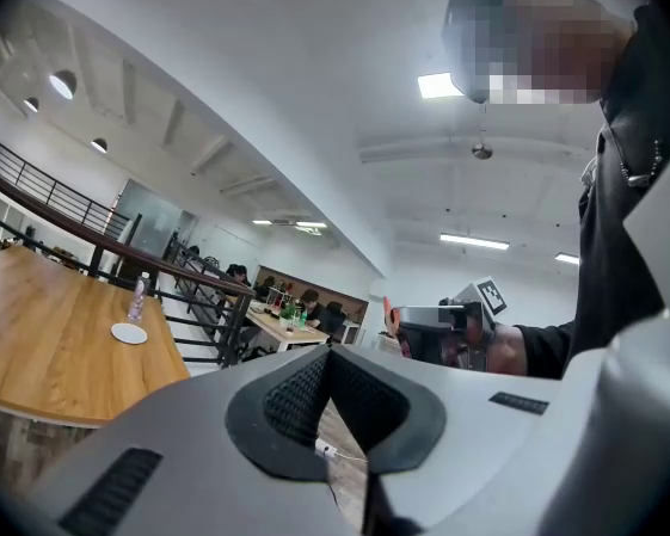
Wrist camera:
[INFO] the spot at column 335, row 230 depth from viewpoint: 7.6 feet
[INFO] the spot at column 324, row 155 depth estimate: 5.9 feet
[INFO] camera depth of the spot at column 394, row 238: 13.2 feet
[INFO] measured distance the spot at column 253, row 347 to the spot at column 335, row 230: 6.0 feet
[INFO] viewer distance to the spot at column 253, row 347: 6.7 feet
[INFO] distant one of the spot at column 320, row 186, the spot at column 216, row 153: The spot at column 216, row 153
